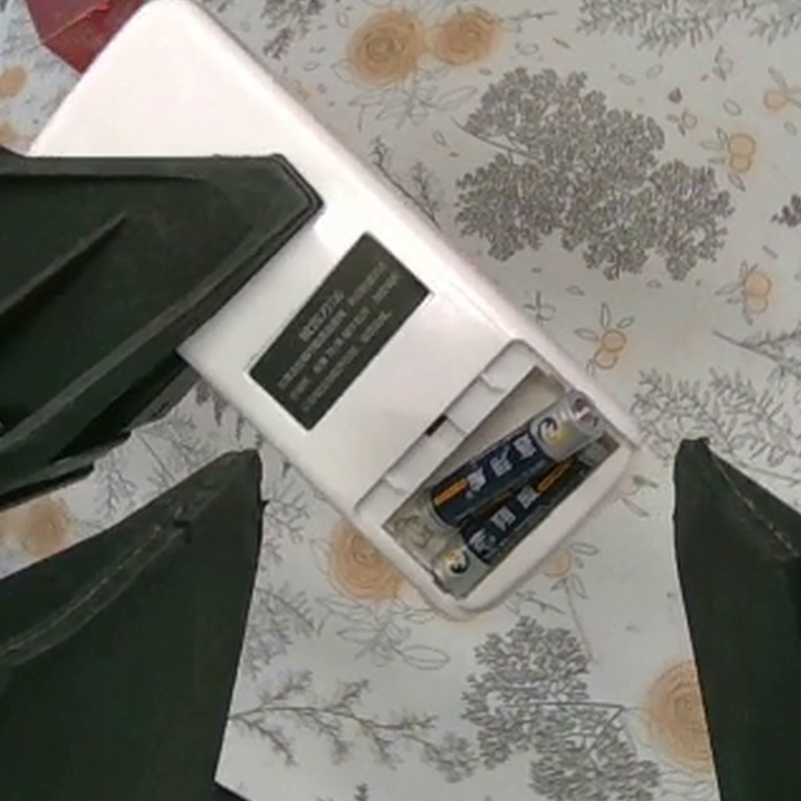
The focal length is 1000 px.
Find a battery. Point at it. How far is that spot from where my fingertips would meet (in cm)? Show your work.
Where the fingertips would meet: pixel (466, 475), depth ≈ 14.9 cm
Battery: pixel (567, 425), depth ≈ 18.5 cm
Ahead = object depth - fingertip depth = 18.5 - 14.9 = 3.6 cm
Right of the fingertips ≈ 1.8 cm
Down from the fingertips ≈ -0.5 cm
Straight-line distance = √(ahead² + right² + down²) = √(3.6² + 1.8² + (-0.5)²) = 4.1 cm
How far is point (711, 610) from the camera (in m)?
0.126
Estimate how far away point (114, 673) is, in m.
0.089
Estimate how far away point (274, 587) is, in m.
0.429
